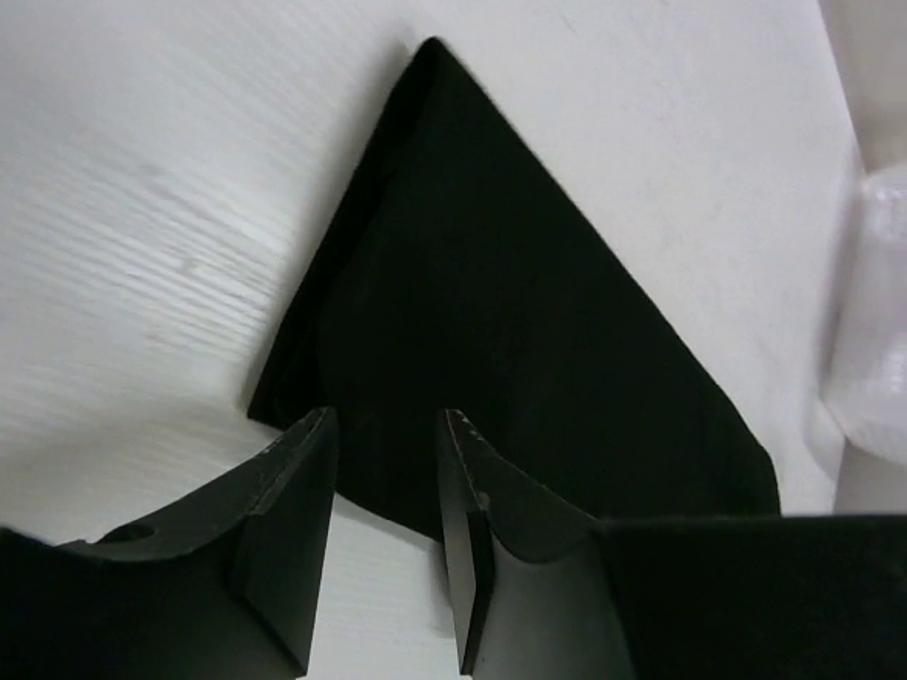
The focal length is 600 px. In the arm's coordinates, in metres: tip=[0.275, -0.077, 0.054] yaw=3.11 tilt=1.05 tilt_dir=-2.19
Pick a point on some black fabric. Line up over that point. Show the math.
Black fabric: pixel (461, 290)
Going straight down, the gripper lands at: (286, 404)
Gap right in the image ≈ 0.073 m
Gap up in the image ≈ 0.035 m
Image right, in the arm's axes = (cos(yaw), sin(yaw)) = (cos(3.11), sin(3.11)) = (-1.000, 0.032)
Image up, in the arm's axes = (-sin(yaw), cos(yaw)) = (-0.032, -1.000)
Move = gap right × image right + gap up × image up = 0.073 × (-1.000, 0.032) + 0.035 × (-0.032, -1.000) = (-0.074, -0.033) m
Target = tip + move = (0.275, -0.077) + (-0.074, -0.033) = (0.201, -0.110) m
Distance to move = √((-0.074)² + (-0.033)²) = 0.081 m
Lined up before the move (within 0.02 m)? 0.081 ≥ 0.02, so no
